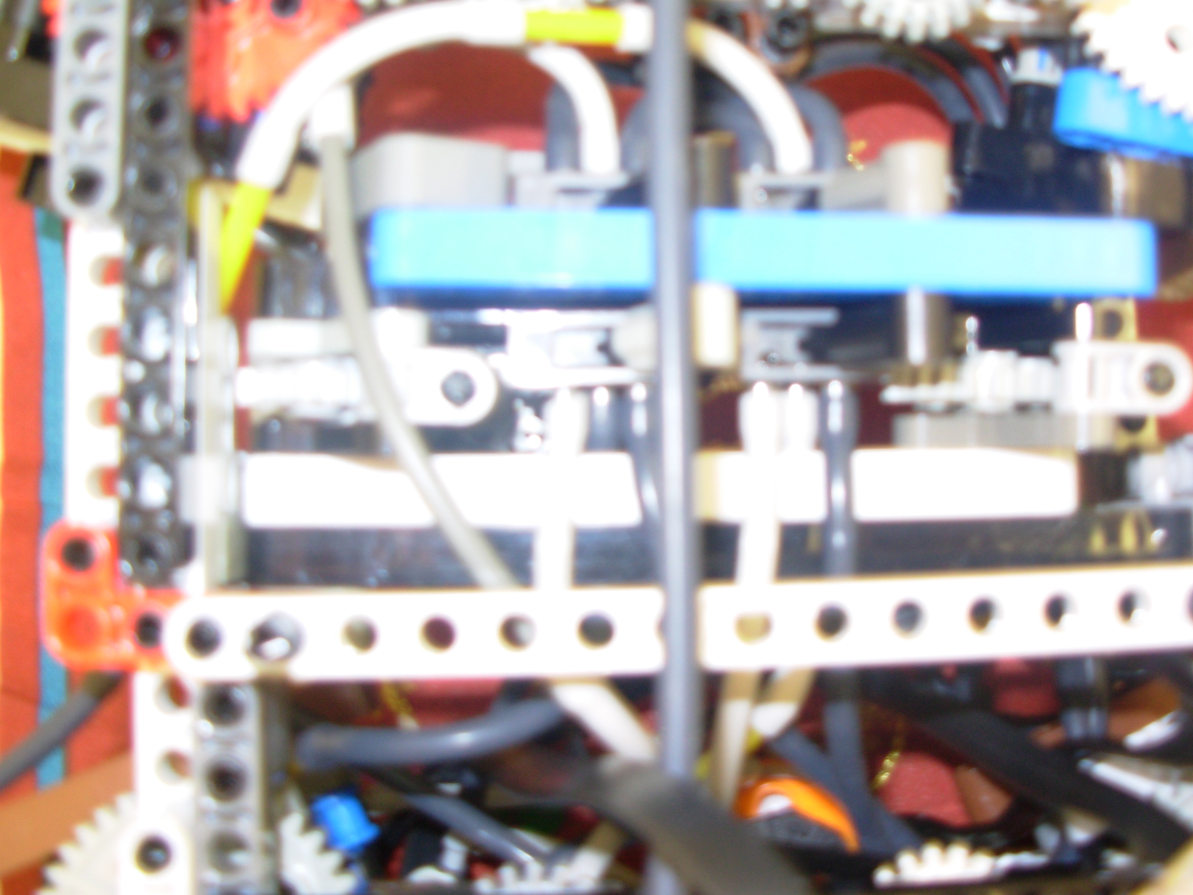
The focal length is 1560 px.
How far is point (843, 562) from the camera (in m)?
0.186
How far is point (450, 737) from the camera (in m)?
0.183
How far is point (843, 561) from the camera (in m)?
0.186
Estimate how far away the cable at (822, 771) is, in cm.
19.6
